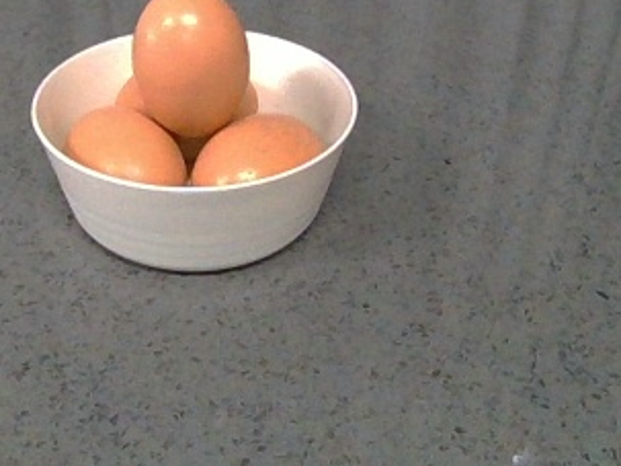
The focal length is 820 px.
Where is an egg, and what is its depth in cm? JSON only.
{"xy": [259, 146], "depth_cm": 28.1}
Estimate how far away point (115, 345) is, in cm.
25.8
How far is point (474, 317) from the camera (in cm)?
27.0
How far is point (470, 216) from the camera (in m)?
0.317
